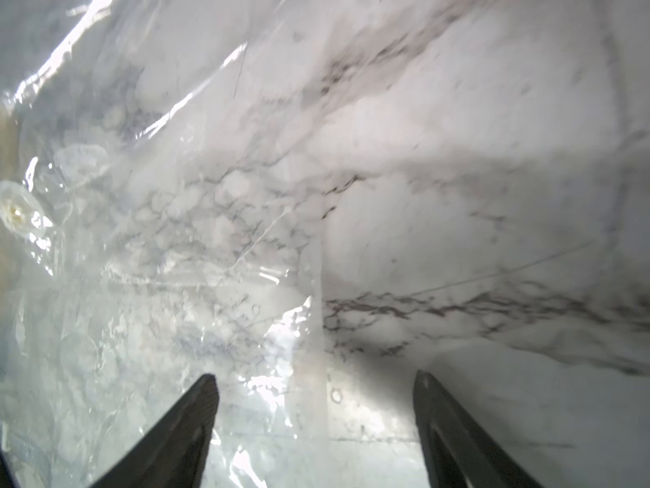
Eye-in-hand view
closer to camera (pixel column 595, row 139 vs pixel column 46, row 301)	Pixel column 595, row 139
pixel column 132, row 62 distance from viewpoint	205 mm
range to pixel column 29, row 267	307 mm
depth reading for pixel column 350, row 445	115 mm
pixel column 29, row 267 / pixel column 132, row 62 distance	272 mm
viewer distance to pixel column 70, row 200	256 mm
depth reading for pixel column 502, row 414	90 mm
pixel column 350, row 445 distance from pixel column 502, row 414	59 mm
